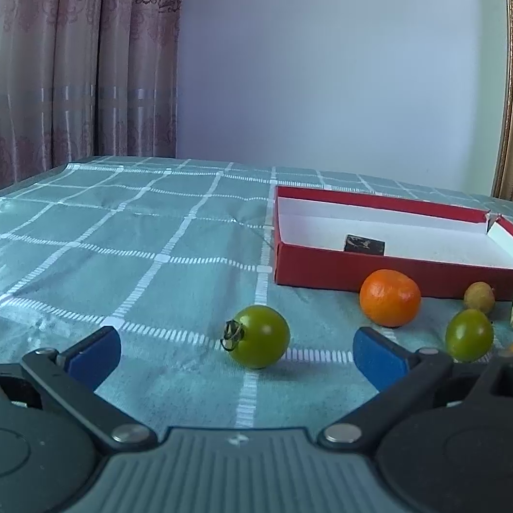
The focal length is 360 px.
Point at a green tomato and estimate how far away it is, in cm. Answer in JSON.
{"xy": [257, 338], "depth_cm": 17.8}
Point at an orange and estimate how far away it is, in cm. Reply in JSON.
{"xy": [389, 297], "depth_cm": 22.1}
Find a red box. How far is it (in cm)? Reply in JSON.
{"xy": [445, 247], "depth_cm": 37.3}
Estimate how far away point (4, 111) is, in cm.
73.3
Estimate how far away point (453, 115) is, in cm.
100.2
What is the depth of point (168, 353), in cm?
19.1
